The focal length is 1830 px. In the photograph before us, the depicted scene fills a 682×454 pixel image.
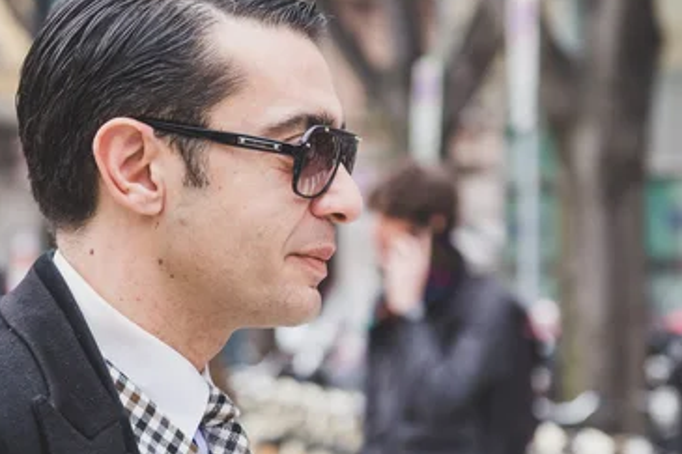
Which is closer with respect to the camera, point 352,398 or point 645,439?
point 645,439

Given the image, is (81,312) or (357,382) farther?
(357,382)

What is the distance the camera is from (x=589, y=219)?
32.7 ft

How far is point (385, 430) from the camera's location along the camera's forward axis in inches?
201

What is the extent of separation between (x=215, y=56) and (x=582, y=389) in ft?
27.3

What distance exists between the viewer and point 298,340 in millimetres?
16938

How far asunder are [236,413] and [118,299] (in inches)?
7.9

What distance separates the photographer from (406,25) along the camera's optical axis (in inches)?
520

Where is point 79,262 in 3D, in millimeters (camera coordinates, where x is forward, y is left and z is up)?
(1847, 265, -36)

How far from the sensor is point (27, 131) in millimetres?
1871

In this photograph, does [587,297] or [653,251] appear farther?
[653,251]

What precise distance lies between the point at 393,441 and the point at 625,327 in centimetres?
505

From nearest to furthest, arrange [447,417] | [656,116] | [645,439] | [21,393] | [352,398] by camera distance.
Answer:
[21,393]
[447,417]
[645,439]
[352,398]
[656,116]

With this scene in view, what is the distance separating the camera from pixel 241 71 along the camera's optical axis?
1.85 m

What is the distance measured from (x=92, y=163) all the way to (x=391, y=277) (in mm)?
3222

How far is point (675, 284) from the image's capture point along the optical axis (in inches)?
890

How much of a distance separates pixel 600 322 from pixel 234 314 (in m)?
8.13

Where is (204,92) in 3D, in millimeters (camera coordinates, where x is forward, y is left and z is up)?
(1832, 137, 135)

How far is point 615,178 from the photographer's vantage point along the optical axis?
32.4 feet

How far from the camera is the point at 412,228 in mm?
5051

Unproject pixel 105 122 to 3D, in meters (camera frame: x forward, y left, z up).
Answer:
(1.80, 0.23, 0.10)

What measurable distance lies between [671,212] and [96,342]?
21.5 metres

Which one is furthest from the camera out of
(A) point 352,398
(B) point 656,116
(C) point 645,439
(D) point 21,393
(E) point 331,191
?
(B) point 656,116
